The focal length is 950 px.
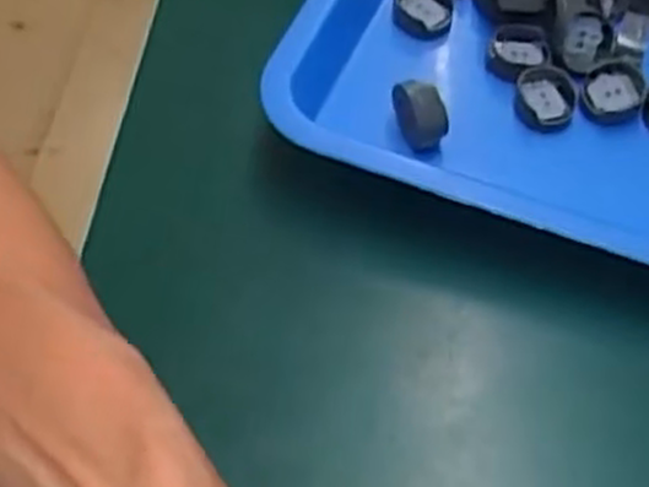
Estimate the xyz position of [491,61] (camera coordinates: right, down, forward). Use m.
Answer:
(0.076, -0.083, 0.427)

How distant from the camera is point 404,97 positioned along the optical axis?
0.40 m

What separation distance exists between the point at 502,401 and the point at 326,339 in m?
0.07

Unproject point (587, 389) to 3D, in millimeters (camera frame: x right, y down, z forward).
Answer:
(100, 56, 355)

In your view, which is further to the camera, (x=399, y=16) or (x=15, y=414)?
(x=399, y=16)

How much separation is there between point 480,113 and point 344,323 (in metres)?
0.12

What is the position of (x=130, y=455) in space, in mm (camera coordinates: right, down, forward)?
(-52, 57, 270)

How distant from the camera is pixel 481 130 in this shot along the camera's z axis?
1.367 ft

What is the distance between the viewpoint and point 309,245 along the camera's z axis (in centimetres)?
39.4

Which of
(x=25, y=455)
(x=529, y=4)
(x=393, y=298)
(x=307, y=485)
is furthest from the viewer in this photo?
(x=529, y=4)

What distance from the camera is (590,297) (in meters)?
0.37

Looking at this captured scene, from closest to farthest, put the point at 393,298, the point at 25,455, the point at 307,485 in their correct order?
1. the point at 25,455
2. the point at 307,485
3. the point at 393,298

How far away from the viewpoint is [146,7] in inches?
60.95

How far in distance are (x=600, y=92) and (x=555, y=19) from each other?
0.131ft

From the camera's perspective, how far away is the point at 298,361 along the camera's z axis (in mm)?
368

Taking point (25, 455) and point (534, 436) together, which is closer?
point (25, 455)

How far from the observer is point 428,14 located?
438 millimetres

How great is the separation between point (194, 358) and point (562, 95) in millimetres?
194

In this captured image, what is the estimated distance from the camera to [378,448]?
0.35 meters

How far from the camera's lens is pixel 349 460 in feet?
1.13

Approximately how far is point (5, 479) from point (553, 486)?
18.0cm

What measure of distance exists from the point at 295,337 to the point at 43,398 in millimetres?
108

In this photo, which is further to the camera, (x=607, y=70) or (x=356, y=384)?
(x=607, y=70)
